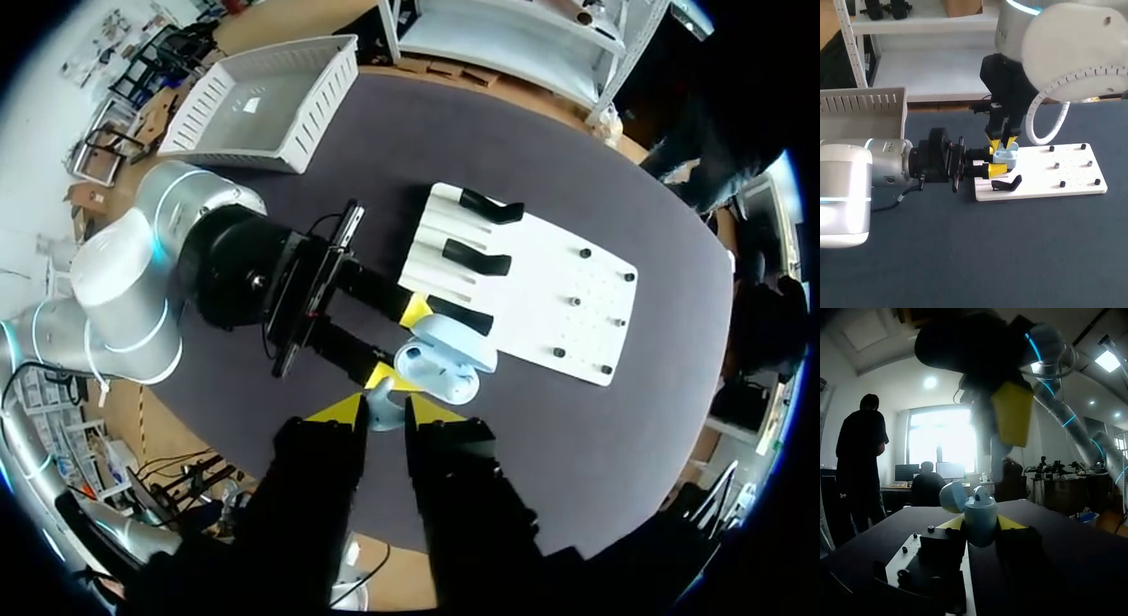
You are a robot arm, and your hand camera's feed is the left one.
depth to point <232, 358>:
13.0 in
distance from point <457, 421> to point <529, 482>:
12.1 in
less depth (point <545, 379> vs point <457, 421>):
point <457, 421>
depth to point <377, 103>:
12.6 in
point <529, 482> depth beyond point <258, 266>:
5.0 in
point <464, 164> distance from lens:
11.7 in
